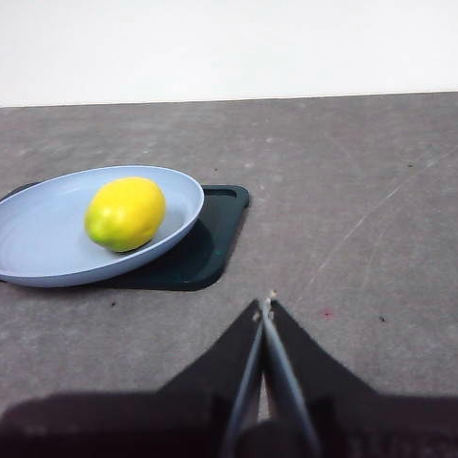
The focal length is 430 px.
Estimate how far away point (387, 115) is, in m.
0.645
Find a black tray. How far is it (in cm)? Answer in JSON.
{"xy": [194, 264], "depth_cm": 35.2}
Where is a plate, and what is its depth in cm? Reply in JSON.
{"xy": [31, 240], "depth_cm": 39.1}
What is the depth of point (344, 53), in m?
0.712
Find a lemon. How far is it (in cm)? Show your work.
Location: (126, 210)
Endpoints: (94, 196), (158, 228)
Size in the image = √((158 - 94)² + (228 - 196)²) = 72 px
Real size ≈ 5.6 cm
Distance = focal length · real size / size in the image = 430 · 5.6 / 72 = 33.4 cm
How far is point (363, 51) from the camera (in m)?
0.705
